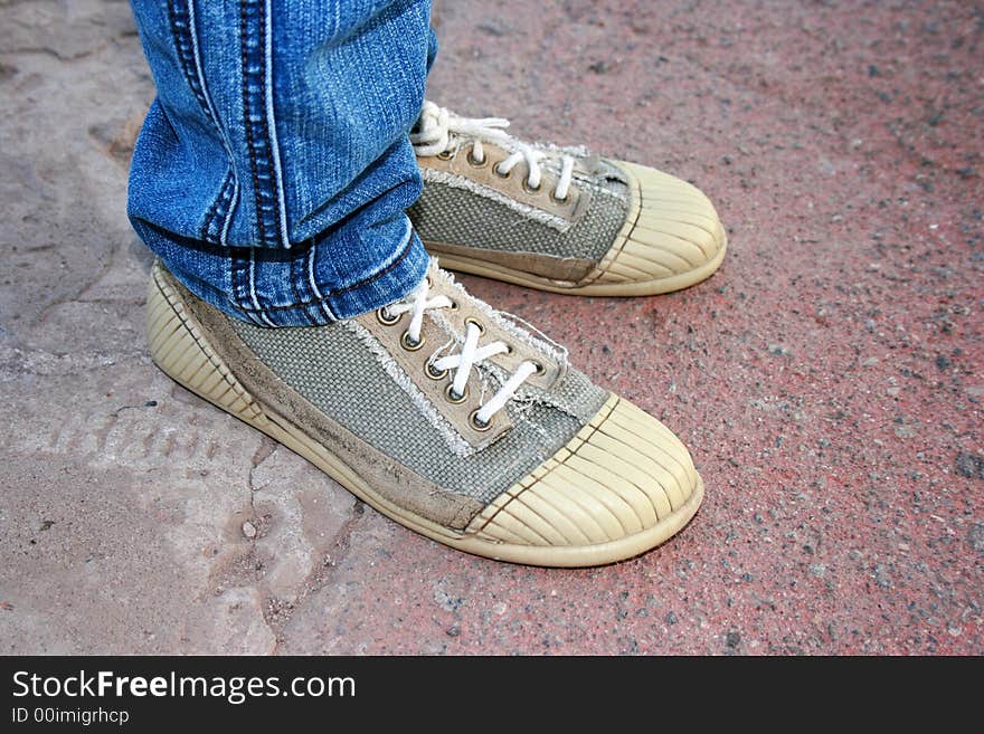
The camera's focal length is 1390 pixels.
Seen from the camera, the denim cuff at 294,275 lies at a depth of 59.0 cm.
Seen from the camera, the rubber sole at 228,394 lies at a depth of 65.6 cm.
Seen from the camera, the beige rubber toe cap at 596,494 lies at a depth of 59.9 cm.
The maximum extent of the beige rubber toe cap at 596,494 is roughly 10.0 cm.
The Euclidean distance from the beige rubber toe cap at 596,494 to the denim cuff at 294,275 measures 15.9 cm.
